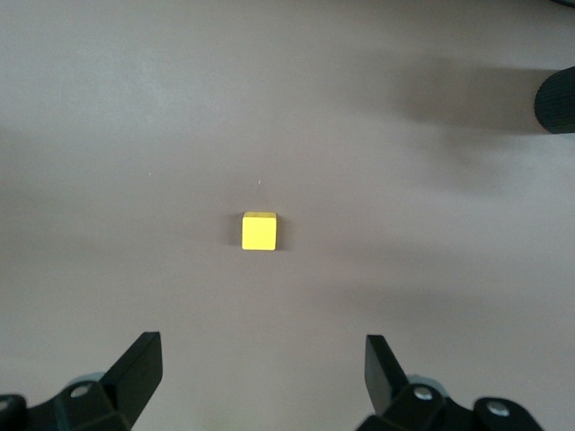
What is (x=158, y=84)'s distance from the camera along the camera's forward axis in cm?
52.3

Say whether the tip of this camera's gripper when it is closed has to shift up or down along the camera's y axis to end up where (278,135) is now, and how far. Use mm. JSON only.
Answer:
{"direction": "up", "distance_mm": 186}

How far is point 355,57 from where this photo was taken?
1.701 feet

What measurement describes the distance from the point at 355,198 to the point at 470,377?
0.390 m

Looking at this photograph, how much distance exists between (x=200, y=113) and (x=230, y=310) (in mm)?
325

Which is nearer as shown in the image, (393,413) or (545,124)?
(393,413)

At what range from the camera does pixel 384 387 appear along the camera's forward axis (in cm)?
12.0

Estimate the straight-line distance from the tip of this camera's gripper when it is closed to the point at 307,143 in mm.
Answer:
417

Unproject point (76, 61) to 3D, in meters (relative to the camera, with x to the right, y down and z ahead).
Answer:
(-0.320, -0.233, 0.517)

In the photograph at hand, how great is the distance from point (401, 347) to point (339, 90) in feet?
1.458

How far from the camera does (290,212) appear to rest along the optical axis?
1.840 feet

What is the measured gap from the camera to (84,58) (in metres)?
0.516

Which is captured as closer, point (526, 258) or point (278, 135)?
point (278, 135)

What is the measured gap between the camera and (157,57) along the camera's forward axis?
0.516 meters

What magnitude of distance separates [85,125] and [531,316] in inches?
31.57

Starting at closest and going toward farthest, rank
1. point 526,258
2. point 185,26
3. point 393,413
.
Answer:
1. point 393,413
2. point 185,26
3. point 526,258

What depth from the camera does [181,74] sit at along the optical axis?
0.521m

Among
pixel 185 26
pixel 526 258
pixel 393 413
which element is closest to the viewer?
pixel 393 413

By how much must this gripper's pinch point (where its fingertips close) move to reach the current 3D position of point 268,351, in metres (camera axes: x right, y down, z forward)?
(-0.027, 0.176, 0.442)

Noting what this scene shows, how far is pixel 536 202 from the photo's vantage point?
56.1cm

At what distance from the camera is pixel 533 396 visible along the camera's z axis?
2.052 ft

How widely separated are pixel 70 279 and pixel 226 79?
42.0 centimetres

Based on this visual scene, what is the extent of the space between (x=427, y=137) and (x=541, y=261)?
11.45 inches

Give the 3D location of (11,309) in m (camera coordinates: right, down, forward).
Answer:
(-0.476, 0.158, 0.588)

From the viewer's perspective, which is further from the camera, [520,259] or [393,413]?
[520,259]

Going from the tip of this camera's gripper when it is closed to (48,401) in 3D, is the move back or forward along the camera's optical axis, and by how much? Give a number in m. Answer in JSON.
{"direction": "back", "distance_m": 0.058}

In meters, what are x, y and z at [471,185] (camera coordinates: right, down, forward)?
(0.291, -0.051, 0.555)
